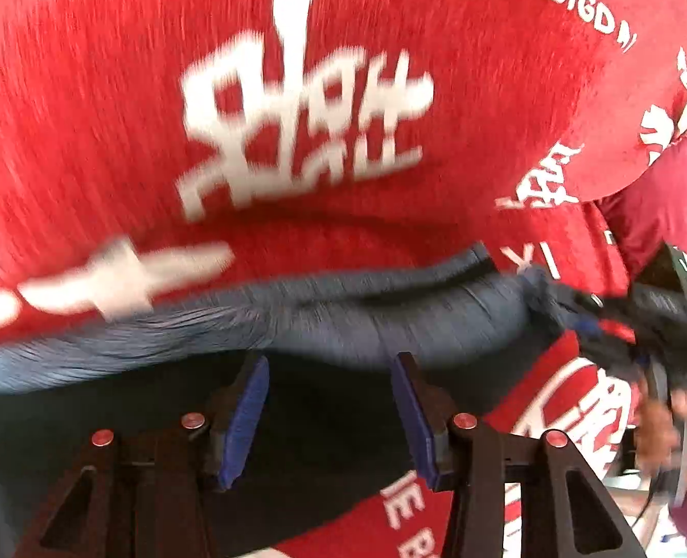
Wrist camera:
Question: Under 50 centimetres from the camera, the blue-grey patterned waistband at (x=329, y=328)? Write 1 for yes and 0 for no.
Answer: 1

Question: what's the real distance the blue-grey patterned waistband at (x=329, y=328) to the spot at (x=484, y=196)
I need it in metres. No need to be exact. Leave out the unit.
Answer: 0.23

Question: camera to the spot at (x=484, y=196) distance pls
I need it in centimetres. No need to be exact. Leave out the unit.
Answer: 32

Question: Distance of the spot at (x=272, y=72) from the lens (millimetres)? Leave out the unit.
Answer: 151

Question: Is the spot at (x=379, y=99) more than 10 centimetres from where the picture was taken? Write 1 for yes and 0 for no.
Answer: 1

